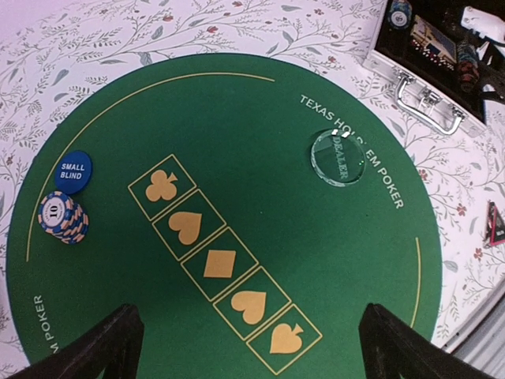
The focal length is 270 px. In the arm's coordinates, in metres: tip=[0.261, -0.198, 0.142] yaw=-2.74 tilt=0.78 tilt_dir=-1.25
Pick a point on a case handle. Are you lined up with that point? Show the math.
Case handle: pixel (407, 79)
Going straight down, the gripper lands at: (238, 296)
Error right in the picture ≈ 0.208 m
Error up in the picture ≈ 0.240 m
Picture right, in the arm's axes = (cos(yaw), sin(yaw)) = (cos(-2.74), sin(-2.74)) = (-0.920, -0.391)
Picture up, in the arm's axes = (-sin(yaw), cos(yaw)) = (0.391, -0.920)
Move = error right × picture right + error up × picture up = 0.208 × (-0.920, -0.391) + 0.240 × (0.391, -0.920) = (-0.098, -0.302) m
New position = tip + move = (0.261, -0.198) + (-0.098, -0.302) = (0.163, -0.500) m
Length of the move = √((-0.098)² + (-0.302)²) = 0.318 m
Lined up (within 0.02 m)? 0.318 ≥ 0.02, so no
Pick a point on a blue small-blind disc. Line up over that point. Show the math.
Blue small-blind disc: pixel (74, 169)
Going straight down, the gripper lands at: (238, 296)
Error right in the picture ≈ -0.174 m
Error up in the picture ≈ 0.112 m
Picture right, in the arm's axes = (cos(yaw), sin(yaw)) = (cos(-2.74), sin(-2.74)) = (-0.920, -0.391)
Picture up, in the arm's axes = (-sin(yaw), cos(yaw)) = (0.391, -0.920)
Move = error right × picture right + error up × picture up = -0.174 × (-0.920, -0.391) + 0.112 × (0.391, -0.920) = (0.204, -0.035) m
New position = tip + move = (0.261, -0.198) + (0.204, -0.035) = (0.465, -0.233) m
Length of the move = √(0.204² + (-0.035)²) = 0.207 m
Lined up to begin with (within 0.02 m)? 0.207 ≥ 0.02, so no
